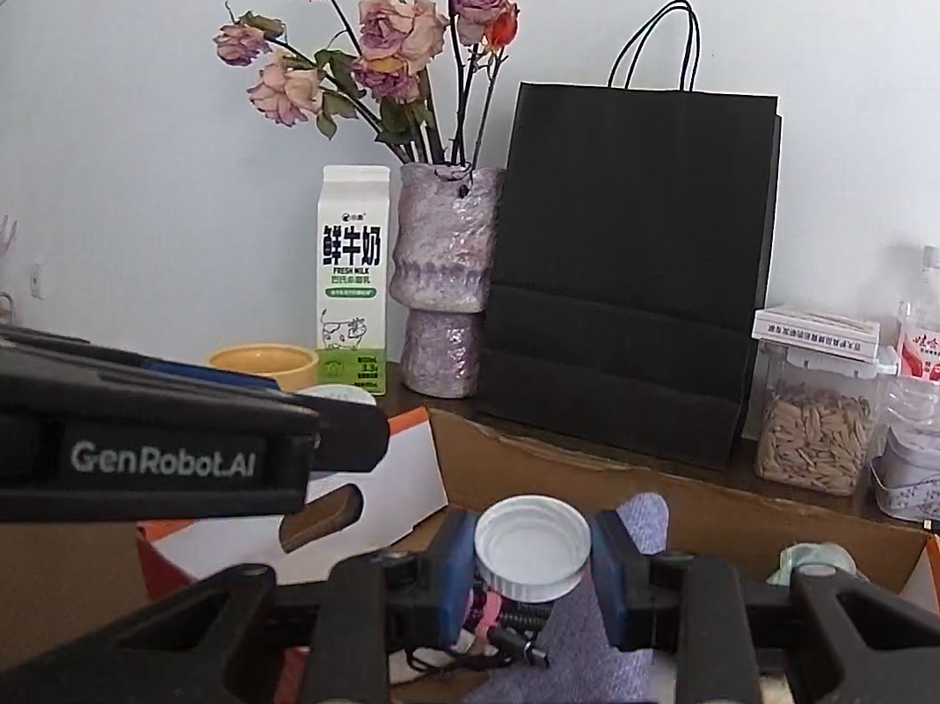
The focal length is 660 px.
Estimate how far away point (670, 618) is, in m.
0.093
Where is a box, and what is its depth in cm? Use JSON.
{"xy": [717, 507], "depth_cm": 35.2}
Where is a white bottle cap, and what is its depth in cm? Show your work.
Location: (532, 547)
Opposite edges: (532, 495), (532, 605)
Apparent size = 605 - 495 = 110 px
Physical size ≈ 2.6 cm
Depth = focal length · physical size / apparent size = 660 · 2.6 / 110 = 15.6 cm
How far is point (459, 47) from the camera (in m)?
0.536
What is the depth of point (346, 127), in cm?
79.1
